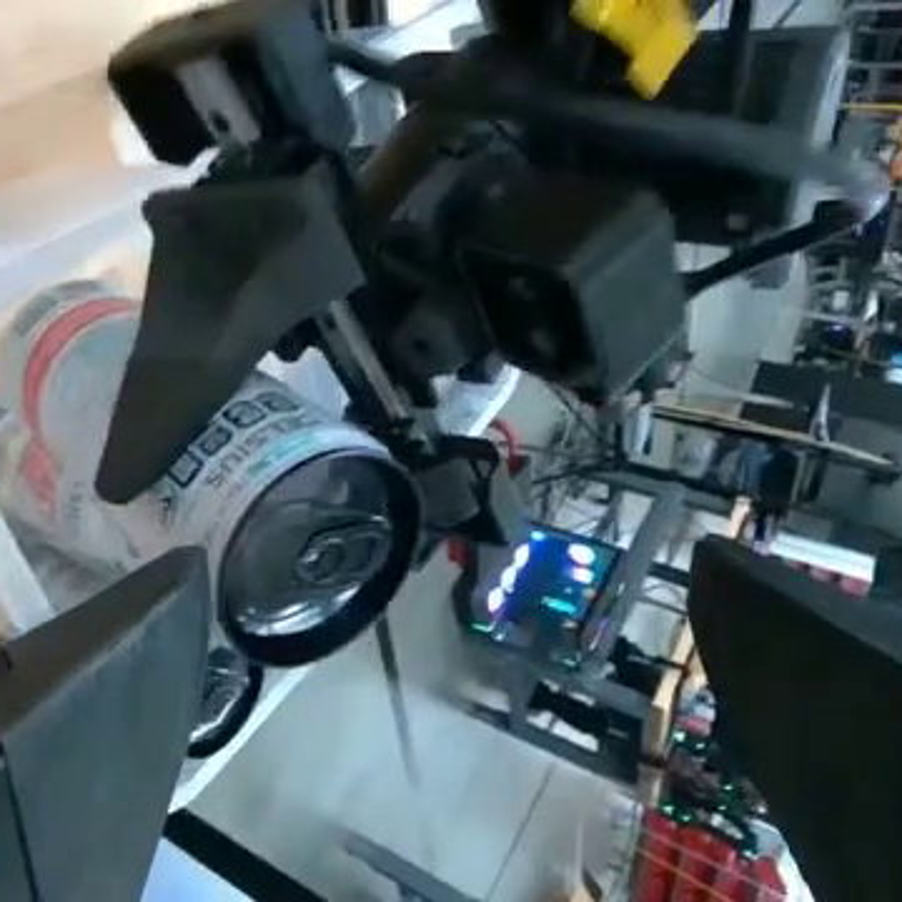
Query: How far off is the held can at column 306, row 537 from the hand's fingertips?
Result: Around 78 mm.
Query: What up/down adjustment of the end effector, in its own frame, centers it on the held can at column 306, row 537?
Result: 28 mm down.
